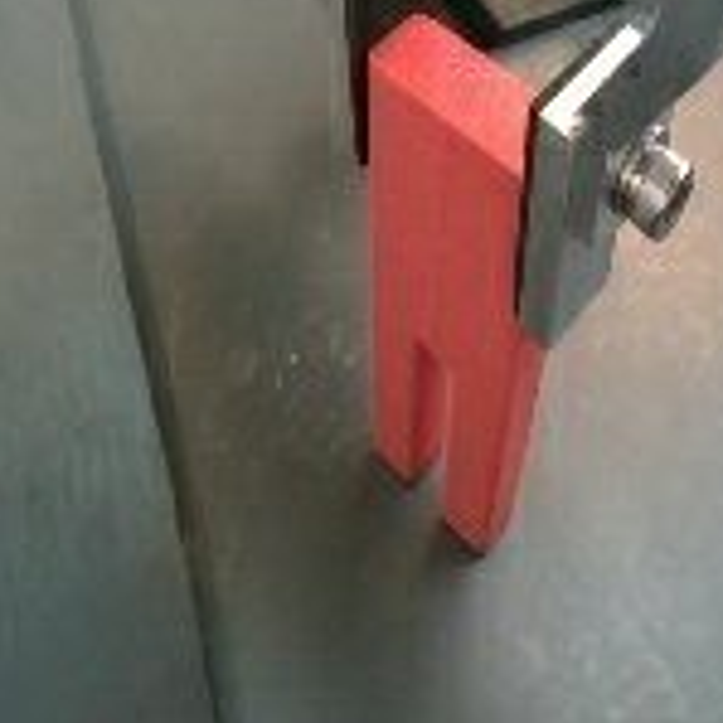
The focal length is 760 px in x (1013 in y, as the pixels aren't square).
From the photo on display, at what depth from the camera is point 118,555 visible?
0.182 metres

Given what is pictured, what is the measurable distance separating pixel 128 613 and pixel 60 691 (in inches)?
0.84

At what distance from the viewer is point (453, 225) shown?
143 mm

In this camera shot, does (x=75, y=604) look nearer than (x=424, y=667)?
Yes

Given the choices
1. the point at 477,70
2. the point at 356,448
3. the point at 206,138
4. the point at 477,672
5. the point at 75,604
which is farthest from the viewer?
the point at 206,138

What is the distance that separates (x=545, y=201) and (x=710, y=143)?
0.603 ft

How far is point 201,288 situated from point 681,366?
0.151 metres

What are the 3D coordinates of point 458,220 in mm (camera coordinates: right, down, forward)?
(18, -20, 141)

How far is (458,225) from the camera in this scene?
0.465 ft

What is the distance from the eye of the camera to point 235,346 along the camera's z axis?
23.5 cm

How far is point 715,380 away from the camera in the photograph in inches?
8.77

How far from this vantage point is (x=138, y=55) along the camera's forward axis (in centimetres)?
29.0

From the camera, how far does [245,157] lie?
267mm

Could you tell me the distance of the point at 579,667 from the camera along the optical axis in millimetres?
190

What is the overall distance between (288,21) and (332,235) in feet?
0.272

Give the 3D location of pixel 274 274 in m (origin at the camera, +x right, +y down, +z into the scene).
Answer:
(-0.027, -0.021, 0.246)

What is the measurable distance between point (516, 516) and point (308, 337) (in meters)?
0.075

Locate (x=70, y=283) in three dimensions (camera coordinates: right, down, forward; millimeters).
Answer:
(-79, -16, 215)

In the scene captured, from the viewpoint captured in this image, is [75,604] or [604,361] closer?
[75,604]

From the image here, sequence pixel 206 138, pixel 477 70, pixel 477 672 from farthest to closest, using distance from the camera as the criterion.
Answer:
pixel 206 138
pixel 477 672
pixel 477 70

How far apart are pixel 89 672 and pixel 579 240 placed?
120mm

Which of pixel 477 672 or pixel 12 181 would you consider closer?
pixel 477 672

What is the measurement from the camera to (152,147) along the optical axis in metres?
0.270
